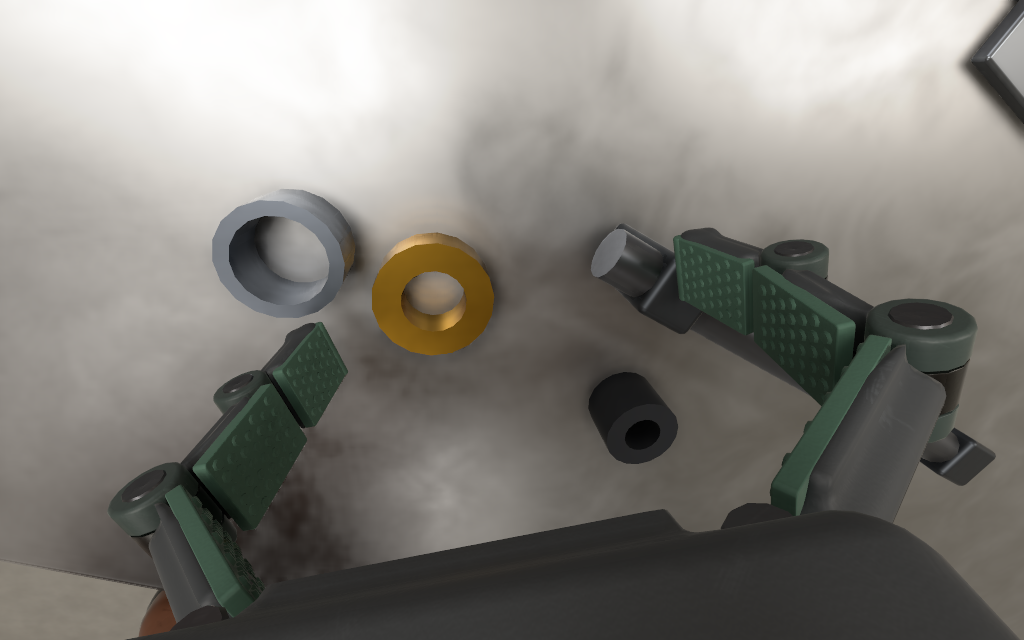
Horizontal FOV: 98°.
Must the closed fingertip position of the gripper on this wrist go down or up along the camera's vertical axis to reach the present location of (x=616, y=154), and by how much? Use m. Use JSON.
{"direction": "up", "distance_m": 0.066}

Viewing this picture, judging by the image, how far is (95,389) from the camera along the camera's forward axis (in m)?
0.20

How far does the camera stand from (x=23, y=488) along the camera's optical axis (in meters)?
0.22

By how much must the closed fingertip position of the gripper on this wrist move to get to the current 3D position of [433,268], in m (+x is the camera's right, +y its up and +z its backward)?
(-0.030, 0.015, -0.016)

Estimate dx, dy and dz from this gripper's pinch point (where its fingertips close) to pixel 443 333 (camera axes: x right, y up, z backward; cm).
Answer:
(-2.8, -1.2, -2.9)

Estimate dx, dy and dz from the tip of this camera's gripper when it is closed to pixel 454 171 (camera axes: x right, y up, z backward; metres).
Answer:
(-0.022, 0.056, -0.018)

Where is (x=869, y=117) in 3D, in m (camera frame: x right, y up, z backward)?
(0.165, 0.093, -0.207)

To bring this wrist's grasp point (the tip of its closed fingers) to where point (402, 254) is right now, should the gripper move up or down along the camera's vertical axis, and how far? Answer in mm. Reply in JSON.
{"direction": "up", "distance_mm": 20}

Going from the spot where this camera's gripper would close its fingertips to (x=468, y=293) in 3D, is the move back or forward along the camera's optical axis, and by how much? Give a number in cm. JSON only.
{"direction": "forward", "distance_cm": 2.3}

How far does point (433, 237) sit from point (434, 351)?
51 millimetres

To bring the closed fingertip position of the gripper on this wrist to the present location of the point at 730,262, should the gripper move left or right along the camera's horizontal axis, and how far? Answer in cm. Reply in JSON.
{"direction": "right", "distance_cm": 6.5}

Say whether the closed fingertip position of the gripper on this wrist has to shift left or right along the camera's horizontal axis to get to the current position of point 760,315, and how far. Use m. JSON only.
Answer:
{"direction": "right", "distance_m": 0.070}

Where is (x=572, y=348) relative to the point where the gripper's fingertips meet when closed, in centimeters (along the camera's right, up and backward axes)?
(3.4, -2.1, -6.4)

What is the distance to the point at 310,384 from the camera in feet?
0.51

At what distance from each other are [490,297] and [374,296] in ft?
0.16

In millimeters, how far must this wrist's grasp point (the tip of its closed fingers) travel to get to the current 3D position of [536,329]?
59

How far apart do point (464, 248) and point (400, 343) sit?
0.05m

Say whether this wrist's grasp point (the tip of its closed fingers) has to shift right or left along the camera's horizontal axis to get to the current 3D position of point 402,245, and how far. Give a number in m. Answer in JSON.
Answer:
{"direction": "left", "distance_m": 0.044}

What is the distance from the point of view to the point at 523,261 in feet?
0.69

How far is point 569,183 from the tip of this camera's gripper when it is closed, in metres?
0.07
